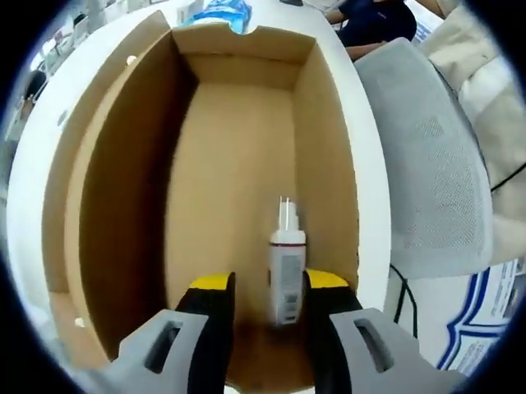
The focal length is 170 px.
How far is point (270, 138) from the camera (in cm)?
17.9
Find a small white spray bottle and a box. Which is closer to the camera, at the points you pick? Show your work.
Small white spray bottle: at (288, 241), depth ≈ 13.1 cm
Box: at (222, 122), depth ≈ 17.1 cm
Compare the depths: 13.1 < 17.1
Closer: small white spray bottle
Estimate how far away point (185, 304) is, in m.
0.06
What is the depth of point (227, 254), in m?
0.14
